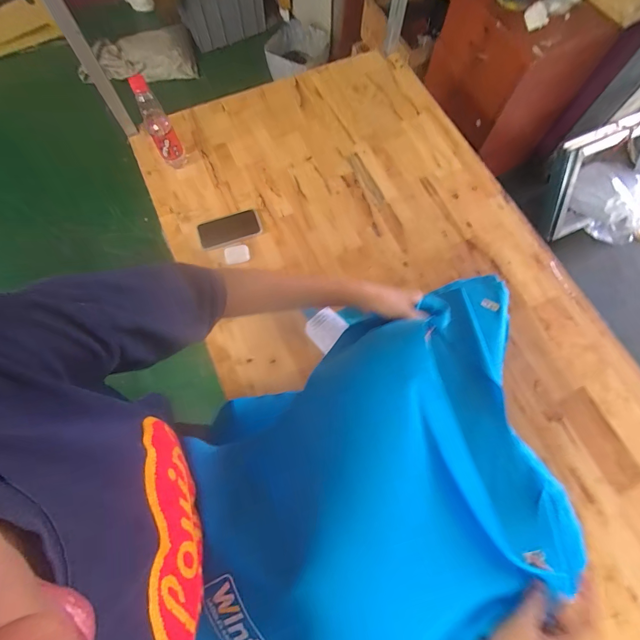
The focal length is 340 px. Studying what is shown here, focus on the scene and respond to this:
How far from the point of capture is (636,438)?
0.676 meters

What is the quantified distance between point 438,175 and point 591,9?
100.8cm

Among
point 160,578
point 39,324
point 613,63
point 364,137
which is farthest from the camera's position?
point 613,63

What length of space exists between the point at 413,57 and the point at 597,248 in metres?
1.299

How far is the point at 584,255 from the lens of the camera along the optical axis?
168.3 centimetres

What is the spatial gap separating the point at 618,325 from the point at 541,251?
103.5 cm

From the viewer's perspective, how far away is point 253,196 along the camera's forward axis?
2.761 ft

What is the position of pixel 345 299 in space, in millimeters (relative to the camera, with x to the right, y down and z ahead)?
(40, -32, 523)

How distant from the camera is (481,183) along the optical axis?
2.852ft

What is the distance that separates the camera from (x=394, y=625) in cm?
37.9

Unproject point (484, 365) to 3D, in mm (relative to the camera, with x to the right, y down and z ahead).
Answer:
(312, 87, 653)

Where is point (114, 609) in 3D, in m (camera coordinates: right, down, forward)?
(-0.138, 0.194, 0.230)

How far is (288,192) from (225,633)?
812 mm

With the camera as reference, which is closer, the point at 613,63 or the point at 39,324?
the point at 39,324

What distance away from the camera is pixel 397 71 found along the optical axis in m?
1.012

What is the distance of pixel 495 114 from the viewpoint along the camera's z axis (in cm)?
140.1

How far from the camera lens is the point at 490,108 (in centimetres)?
141.1

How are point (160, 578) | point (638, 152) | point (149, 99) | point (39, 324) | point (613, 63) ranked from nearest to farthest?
point (39, 324) → point (160, 578) → point (149, 99) → point (613, 63) → point (638, 152)

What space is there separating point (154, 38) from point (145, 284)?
2.440 metres

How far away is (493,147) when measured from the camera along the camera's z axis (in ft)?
5.032

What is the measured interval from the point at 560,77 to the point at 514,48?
27.1 cm

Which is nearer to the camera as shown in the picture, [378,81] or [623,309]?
[378,81]
